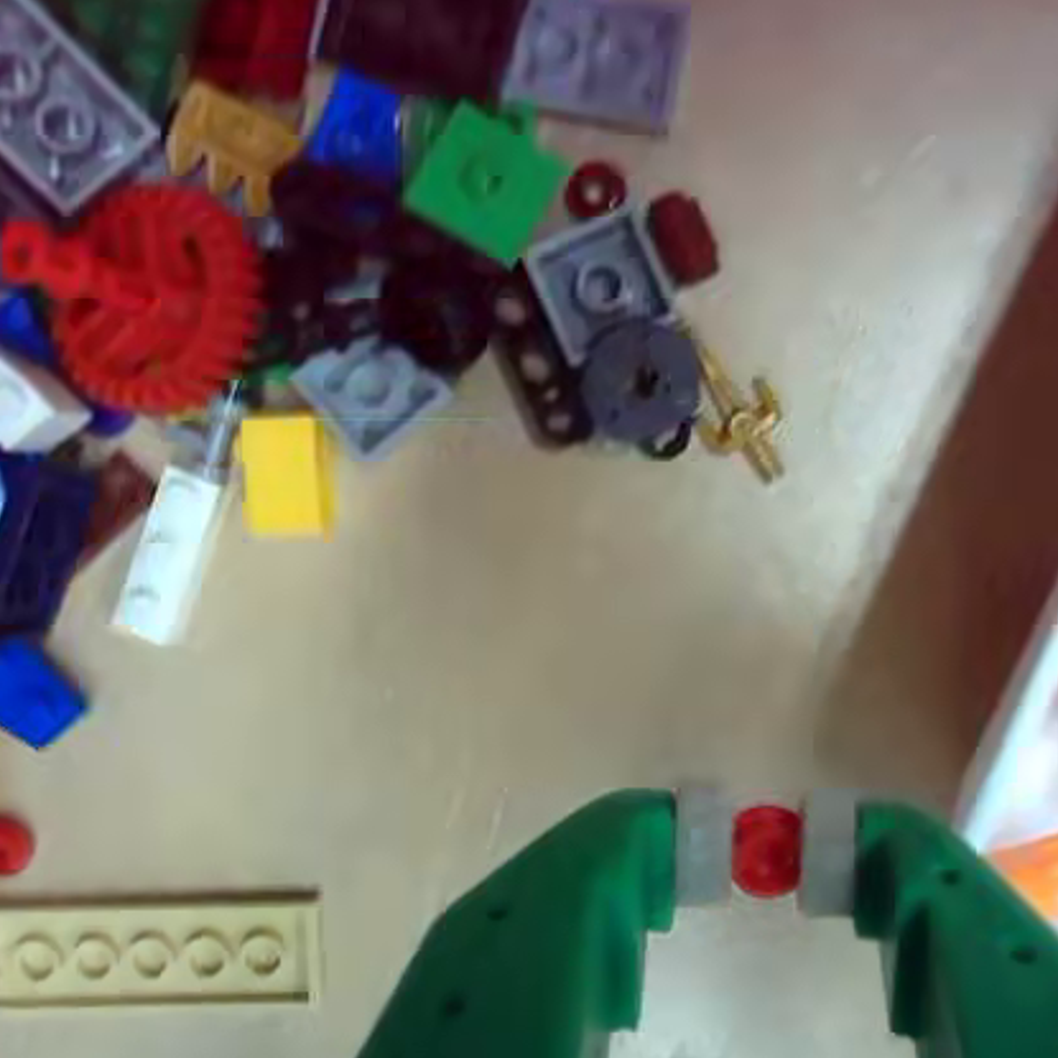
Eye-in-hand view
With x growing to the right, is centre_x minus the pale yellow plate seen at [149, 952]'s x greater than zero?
yes
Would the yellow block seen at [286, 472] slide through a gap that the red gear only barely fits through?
yes
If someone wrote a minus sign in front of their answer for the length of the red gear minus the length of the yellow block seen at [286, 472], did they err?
yes
